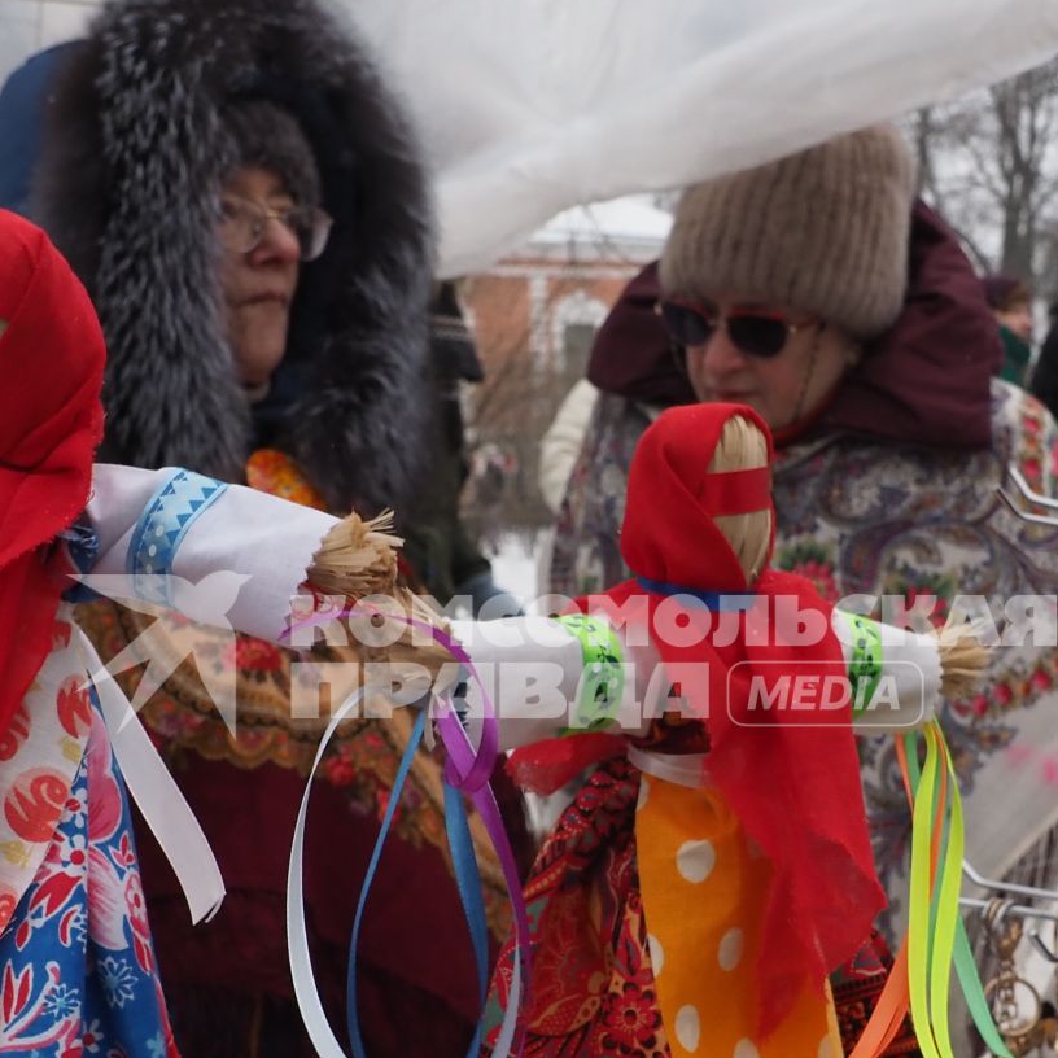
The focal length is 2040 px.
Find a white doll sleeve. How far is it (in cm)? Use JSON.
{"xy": [201, 546], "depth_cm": 79.6}
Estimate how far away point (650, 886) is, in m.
0.867
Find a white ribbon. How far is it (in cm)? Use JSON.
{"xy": [298, 917], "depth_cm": 80.8}
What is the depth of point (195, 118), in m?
1.166
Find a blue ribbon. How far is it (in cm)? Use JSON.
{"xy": [480, 1024], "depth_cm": 85.1}
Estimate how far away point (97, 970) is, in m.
0.818
